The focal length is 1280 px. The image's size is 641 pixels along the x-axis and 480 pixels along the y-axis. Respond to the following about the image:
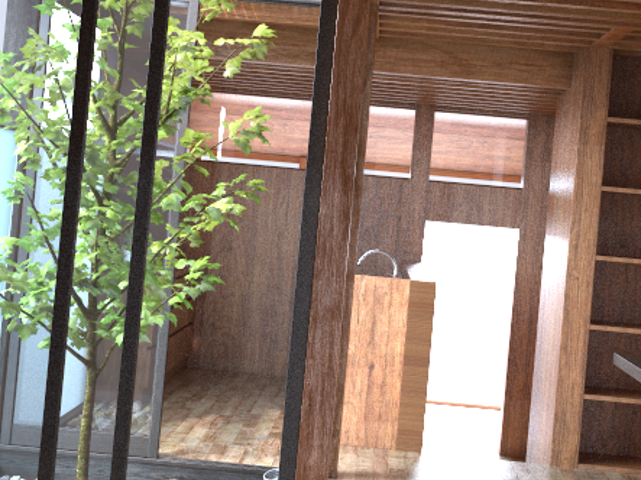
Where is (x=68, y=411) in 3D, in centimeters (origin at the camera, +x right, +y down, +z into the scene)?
(-83, 56, 426)

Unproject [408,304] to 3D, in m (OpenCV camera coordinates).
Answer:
(0.48, 0.35, 7.06)

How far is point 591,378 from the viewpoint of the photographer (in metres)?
7.38

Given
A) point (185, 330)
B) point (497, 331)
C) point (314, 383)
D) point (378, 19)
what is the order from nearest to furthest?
point (314, 383) → point (378, 19) → point (185, 330) → point (497, 331)

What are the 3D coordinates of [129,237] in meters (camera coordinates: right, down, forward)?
(-0.63, -0.01, 4.23)

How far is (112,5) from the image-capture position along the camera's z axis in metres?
4.21

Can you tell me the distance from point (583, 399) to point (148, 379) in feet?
8.54

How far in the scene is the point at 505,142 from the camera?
954cm

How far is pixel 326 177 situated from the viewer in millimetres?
4116

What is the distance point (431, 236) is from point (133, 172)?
25.2ft

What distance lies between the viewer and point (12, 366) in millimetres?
4215

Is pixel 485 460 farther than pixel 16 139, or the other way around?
pixel 485 460

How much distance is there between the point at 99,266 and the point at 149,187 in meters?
0.31

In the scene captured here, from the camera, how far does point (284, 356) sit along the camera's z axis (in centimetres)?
960

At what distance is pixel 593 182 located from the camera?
22.8 ft

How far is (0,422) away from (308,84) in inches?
196

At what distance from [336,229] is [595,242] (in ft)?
10.5

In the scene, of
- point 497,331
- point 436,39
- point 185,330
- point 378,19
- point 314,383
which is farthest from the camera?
point 497,331

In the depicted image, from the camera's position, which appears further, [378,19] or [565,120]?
[565,120]

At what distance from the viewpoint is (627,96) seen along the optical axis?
24.1ft

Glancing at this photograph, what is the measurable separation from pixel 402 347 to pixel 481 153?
287 centimetres

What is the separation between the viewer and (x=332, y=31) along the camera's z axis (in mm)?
4155

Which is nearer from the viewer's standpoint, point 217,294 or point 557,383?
point 557,383
